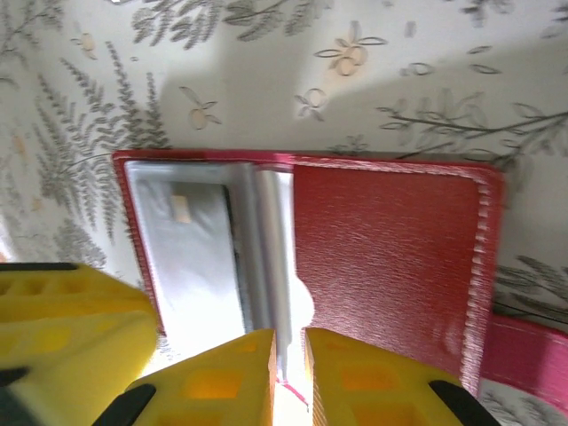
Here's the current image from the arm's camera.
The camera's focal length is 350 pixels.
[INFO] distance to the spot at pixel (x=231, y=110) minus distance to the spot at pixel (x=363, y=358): 51mm
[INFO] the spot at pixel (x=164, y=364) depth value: 219mm
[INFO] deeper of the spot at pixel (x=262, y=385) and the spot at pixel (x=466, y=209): The spot at pixel (x=466, y=209)
